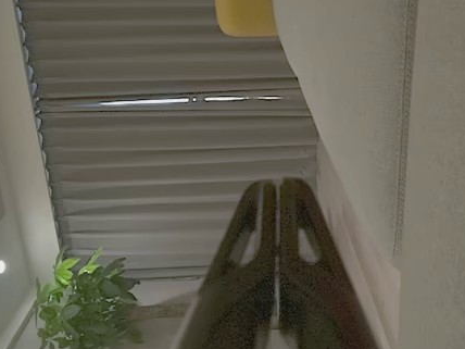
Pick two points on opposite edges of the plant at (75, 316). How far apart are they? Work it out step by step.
True size: about 69.5 cm
Edges: (41, 344), (126, 277)
Size in the image = sqrt((126 - 41)^2 + (344 - 277)^2) = 108 px
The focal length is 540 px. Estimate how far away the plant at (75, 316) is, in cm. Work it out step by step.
Depth = focal length * true size / size in the image = 540 * 69.5 / 108 = 347.5 cm
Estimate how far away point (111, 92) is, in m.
3.76
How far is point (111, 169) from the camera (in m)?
3.96
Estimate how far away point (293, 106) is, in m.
3.81
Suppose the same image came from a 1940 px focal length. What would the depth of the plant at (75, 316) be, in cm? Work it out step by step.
Depth = focal length * true size / size in the image = 1940 * 69.5 / 108 = 1248.4 cm
